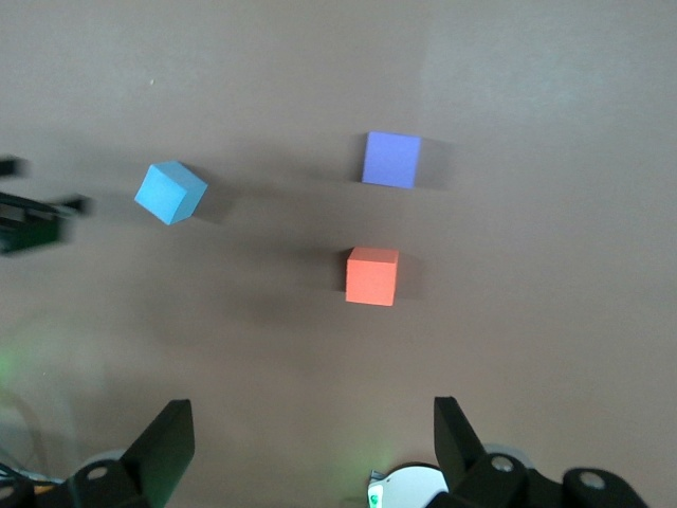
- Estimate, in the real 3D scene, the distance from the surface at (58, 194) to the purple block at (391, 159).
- 55.0 centimeters
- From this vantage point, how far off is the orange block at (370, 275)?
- 54.0 centimeters
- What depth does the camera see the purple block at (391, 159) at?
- 48.7 centimeters
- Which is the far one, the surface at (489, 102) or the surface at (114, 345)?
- the surface at (114, 345)
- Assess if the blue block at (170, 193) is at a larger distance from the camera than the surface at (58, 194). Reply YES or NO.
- NO
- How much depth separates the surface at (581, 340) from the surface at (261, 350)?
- 11.2 centimeters
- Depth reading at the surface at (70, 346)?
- 76.8 centimeters
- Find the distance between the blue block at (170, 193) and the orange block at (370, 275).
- 28.8 centimeters
